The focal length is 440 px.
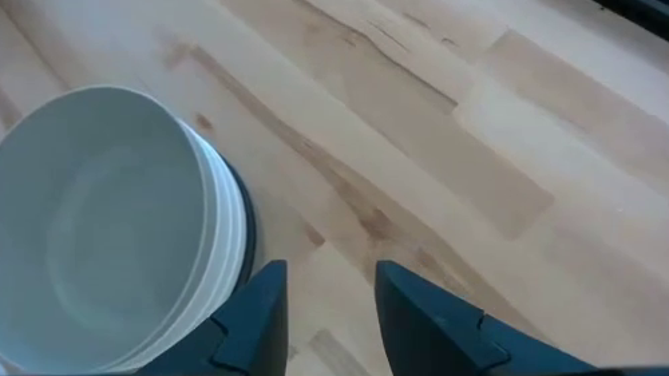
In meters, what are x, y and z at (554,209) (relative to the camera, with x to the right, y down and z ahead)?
(0.151, 0.015, 0.311)

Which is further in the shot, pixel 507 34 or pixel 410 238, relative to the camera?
pixel 507 34

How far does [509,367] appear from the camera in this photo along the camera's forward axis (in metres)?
0.060

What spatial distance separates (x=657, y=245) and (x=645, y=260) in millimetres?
12

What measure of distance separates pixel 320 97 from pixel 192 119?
0.389ft

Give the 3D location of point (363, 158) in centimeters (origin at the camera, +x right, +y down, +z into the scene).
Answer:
(2.2, -2.3, 34.7)

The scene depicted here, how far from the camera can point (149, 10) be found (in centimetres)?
43.7

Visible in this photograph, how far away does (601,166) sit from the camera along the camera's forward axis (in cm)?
31.5

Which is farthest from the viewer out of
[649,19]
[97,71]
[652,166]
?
[97,71]

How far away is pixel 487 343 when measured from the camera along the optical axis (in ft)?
0.220

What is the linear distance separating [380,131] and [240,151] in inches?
4.66

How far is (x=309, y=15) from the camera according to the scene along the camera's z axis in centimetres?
39.8

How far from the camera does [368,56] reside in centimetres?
37.4

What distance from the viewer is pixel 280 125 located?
0.369 meters

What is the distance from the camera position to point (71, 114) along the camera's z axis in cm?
25.1

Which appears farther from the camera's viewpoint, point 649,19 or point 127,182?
point 649,19

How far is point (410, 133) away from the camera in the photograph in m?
0.347

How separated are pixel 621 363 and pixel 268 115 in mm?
305

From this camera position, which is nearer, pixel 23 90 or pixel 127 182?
pixel 127 182

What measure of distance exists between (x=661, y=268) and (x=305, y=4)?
0.339 m

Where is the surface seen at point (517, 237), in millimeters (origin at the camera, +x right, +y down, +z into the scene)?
(125, 34, 310)

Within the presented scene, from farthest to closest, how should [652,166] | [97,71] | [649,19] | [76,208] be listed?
[97,71] > [649,19] > [652,166] > [76,208]

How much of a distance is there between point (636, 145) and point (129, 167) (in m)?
0.348
